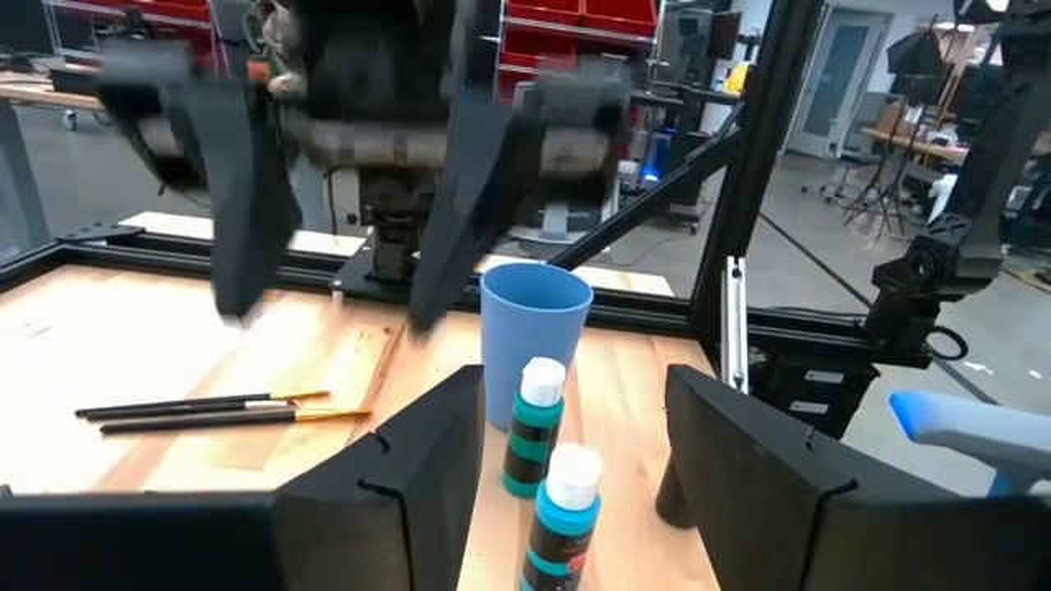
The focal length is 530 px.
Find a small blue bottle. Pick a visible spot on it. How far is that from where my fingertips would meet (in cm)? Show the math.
Where the fingertips would meet: at (579, 392), depth ≈ 11.0 cm
Small blue bottle: at (567, 494), depth ≈ 26.6 cm
Forward = object depth - fingertip depth = 26.6 - 11.0 = 15.6 cm
Right of the fingertips ≈ 0.9 cm
Down from the fingertips ≈ 7.9 cm
Straight-line distance = sqrt(forward^2 + right^2 + down^2) = sqrt(15.6^2 + 0.9^2 + 7.9^2) = 17.5 cm
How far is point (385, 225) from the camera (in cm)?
56.7
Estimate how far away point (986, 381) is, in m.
2.462
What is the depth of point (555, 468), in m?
0.269
